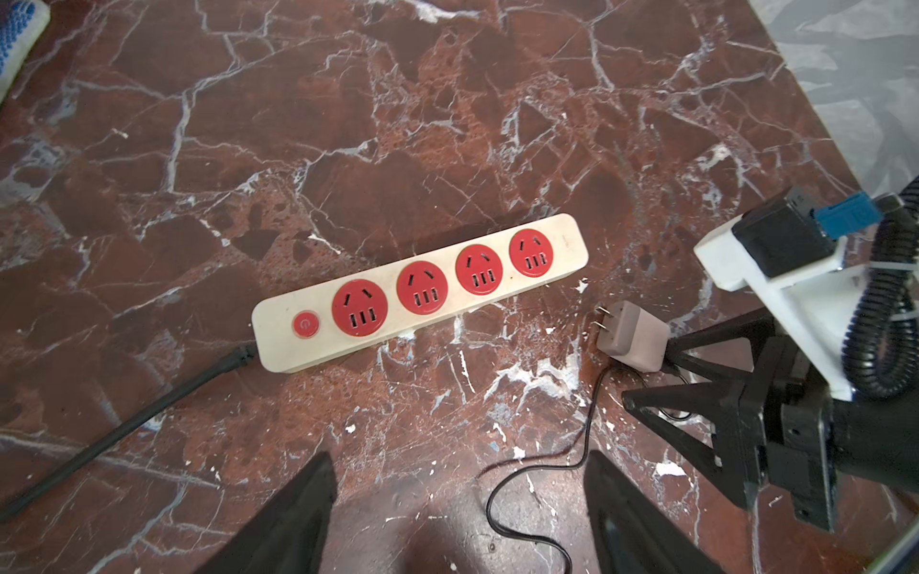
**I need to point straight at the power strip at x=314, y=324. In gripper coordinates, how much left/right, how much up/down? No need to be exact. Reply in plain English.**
Go 94 mm to the left and 28 mm down.

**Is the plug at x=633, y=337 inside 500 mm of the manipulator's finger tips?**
yes

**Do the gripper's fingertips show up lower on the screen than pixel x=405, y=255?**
Yes.

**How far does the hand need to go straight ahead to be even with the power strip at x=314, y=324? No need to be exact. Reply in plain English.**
Estimated 116 mm.

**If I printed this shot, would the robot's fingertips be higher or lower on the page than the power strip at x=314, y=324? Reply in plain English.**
In the shot, the robot's fingertips appear lower than the power strip at x=314, y=324.

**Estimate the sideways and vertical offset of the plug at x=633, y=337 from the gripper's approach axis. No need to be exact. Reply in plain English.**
In the gripper's own frame, pointing the fingers straight at the plug at x=633, y=337 calls for a shift of 141 mm to the right and 63 mm down.

